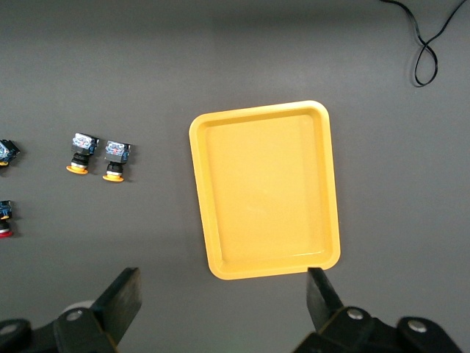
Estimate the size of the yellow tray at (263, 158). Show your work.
Physical span ≈ 33.1 cm
Opposite edges: (256, 108), (277, 273)
Apparent span = sqrt((277 - 256)^2 + (273 - 108)^2) = 166 px
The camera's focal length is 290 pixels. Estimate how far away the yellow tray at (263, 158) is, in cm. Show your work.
Distance = focal length * physical span / apparent span = 290 * 33.1 / 166 = 57.8 cm
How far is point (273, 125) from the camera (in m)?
0.559
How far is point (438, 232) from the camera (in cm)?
57.4
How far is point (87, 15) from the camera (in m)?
0.551
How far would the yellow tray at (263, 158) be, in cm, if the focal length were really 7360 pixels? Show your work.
Distance = focal length * physical span / apparent span = 7360 * 33.1 / 166 = 1467.6 cm
